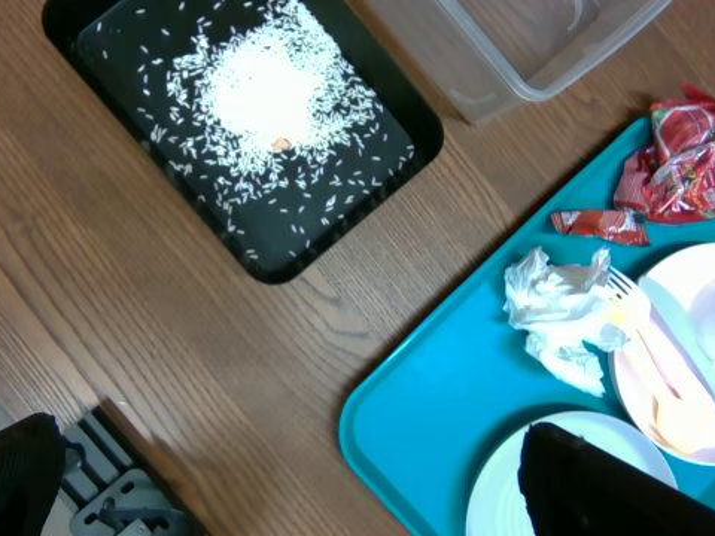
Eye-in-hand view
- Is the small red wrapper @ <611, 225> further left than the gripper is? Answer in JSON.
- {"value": false}
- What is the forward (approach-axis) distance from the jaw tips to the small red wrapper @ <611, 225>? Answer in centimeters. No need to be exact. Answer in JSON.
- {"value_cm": 30}
